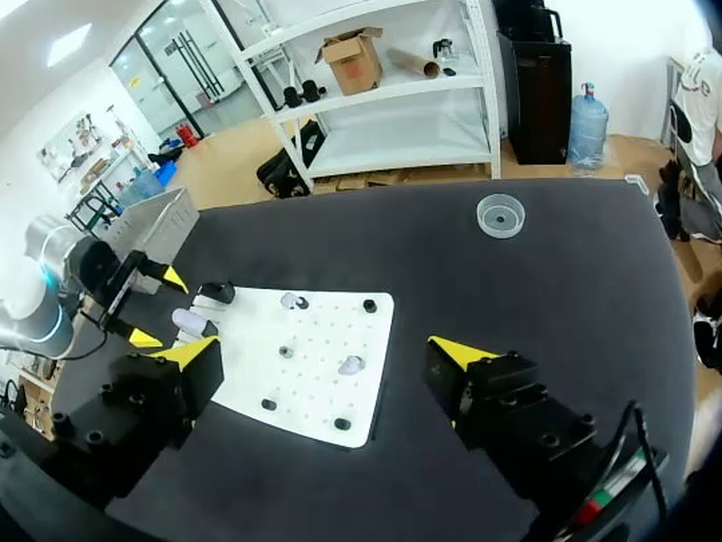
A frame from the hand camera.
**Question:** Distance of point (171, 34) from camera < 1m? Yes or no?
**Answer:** No.

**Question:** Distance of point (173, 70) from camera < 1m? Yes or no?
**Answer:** No.

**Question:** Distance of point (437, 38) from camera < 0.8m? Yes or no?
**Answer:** No.

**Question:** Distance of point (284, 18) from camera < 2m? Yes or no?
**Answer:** Yes.

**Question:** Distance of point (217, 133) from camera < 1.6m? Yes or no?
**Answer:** No.

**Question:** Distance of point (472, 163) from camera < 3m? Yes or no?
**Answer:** Yes.

